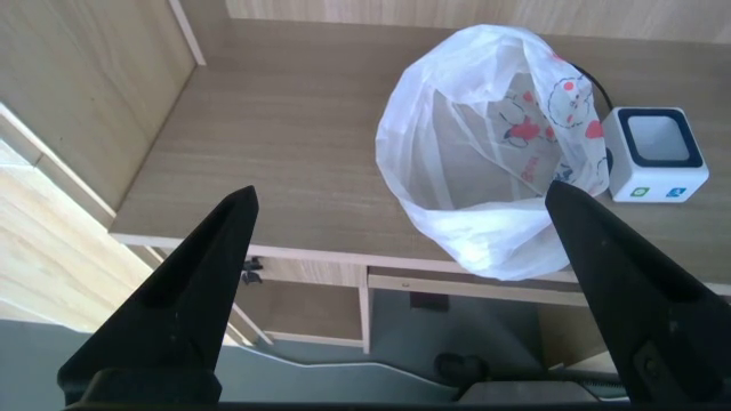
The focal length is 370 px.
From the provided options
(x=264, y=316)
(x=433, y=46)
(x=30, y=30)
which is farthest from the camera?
(x=264, y=316)

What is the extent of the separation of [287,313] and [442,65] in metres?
0.738

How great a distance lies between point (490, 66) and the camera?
20.49 inches

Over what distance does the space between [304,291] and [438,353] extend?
1.371ft

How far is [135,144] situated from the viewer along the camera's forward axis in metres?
0.494

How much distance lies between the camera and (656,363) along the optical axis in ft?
0.262

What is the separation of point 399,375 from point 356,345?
5.67 inches

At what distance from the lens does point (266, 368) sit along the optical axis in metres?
1.042

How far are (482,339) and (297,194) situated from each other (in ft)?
2.727

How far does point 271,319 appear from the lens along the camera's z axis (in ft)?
3.219

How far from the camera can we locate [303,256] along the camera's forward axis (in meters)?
0.449

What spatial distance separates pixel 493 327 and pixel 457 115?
76.6 centimetres

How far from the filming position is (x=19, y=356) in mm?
1072

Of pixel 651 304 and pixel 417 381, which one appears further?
pixel 417 381

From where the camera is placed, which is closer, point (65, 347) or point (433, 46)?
point (433, 46)

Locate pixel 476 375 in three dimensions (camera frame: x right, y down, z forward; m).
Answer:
(0.308, 0.446, 1.033)

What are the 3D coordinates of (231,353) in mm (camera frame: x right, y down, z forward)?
(-383, 397, 1063)

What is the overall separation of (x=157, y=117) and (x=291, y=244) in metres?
0.290

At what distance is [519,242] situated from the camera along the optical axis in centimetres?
40.4

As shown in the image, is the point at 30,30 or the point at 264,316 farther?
the point at 264,316

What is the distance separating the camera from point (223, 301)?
0.344 feet

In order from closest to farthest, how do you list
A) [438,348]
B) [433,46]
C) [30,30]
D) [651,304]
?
[651,304] < [30,30] < [433,46] < [438,348]

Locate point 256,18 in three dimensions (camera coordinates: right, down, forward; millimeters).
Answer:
(-204, -365, 691)
